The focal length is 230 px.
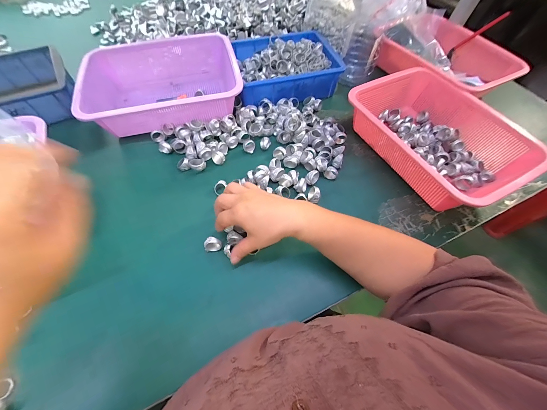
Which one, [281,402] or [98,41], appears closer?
[281,402]

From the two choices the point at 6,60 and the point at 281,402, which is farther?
the point at 6,60

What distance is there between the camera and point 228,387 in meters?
0.20

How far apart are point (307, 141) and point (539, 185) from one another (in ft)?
1.50

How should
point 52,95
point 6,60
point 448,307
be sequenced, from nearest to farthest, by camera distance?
point 448,307, point 52,95, point 6,60

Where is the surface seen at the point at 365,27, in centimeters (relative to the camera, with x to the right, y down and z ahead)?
(22.7, -43.4, 56.7)

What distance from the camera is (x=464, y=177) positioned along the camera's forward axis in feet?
1.38

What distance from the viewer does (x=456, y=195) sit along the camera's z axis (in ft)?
1.08

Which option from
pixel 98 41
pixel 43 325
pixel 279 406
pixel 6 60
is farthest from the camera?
pixel 98 41

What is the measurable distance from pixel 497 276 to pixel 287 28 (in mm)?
700

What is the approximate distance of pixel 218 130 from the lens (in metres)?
0.46

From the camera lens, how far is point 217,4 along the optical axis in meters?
0.62

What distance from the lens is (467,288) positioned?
0.789 feet

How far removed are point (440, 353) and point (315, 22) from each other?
680 millimetres

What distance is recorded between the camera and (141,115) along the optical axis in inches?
17.41

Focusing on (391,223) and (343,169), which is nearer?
(391,223)

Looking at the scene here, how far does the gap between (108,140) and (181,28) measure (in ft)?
1.16

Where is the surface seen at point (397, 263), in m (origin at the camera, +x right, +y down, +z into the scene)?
(0.150, 0.071, 0.280)

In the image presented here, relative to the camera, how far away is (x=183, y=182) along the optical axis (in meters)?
0.42

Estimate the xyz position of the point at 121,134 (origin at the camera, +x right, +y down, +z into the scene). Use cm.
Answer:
(-29.8, -13.9, 45.4)

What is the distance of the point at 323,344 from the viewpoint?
8.30 inches

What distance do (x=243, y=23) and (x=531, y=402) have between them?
0.80 meters

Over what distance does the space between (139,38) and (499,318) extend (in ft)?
2.83
